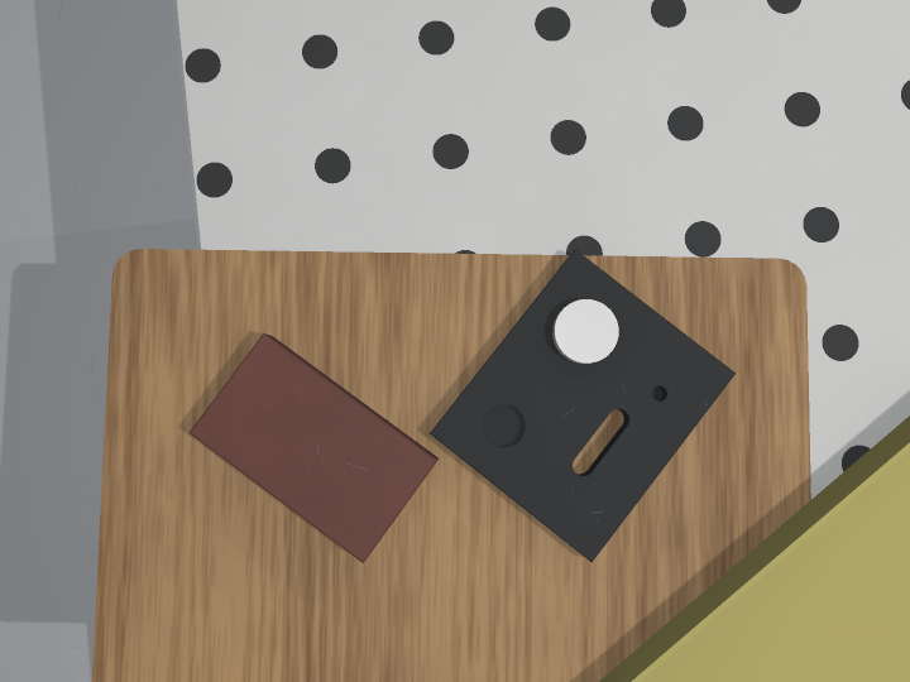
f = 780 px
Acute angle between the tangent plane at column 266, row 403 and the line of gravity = 90 deg
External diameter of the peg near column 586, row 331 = 3 cm
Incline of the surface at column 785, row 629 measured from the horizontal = 0 deg
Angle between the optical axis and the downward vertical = 5 deg
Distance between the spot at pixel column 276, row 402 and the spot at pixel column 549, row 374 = 12 cm
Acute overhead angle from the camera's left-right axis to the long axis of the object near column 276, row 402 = 36 deg
